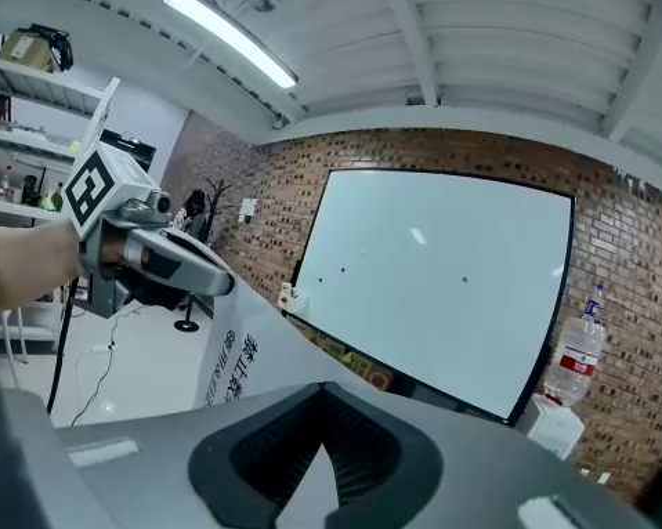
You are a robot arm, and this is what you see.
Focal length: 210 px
Query: Determine whether the surface at <252, 285> or the surface at <371, 293> is closer to the camera.
Result: The surface at <371, 293>.
Query: camera to the surface at <254, 221> distance pls
Result: 234.8 cm.
Query: How much greater is the camera distance to the surface at <311, 297> than to the surface at <465, 276>?
Result: 38.2 cm.
Query: Work out how far the surface at <313, 315> is from the camera's viewpoint.
Result: 106.9 cm.
Query: how about the surface at <489, 287>, is it farther than 130 cm from the camera
Result: No.
